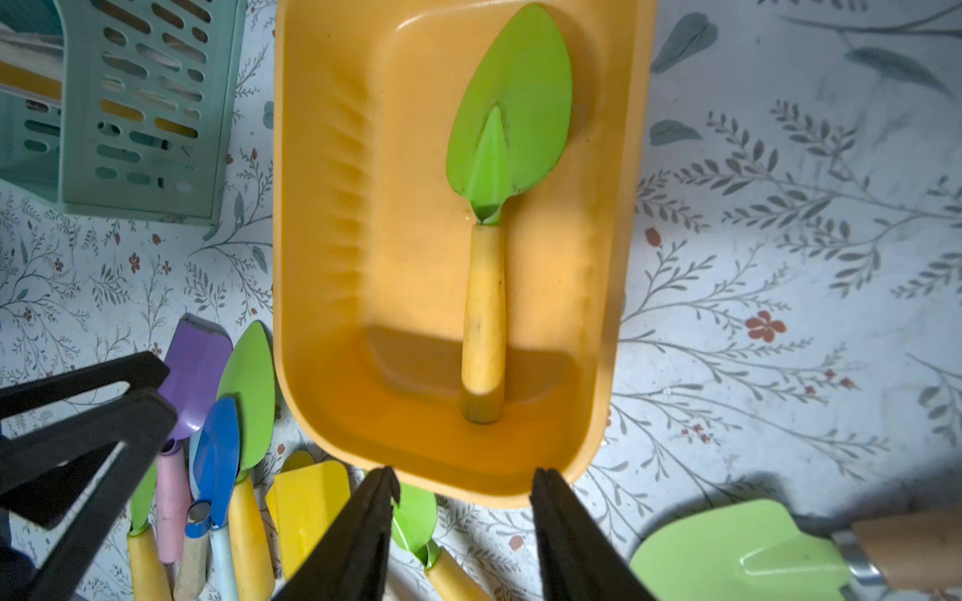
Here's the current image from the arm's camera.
Looking at the image, is the yellow storage box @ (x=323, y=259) situated on the gripper's left or right?

Left, I think.

What is the two-direction offset between the gripper axis and the green shovel?

0.8 centimeters to the right and 1.0 centimeters up.

How far does the arm still need to advance before the fingertips are even with the green shovel?

9.7 centimeters forward.

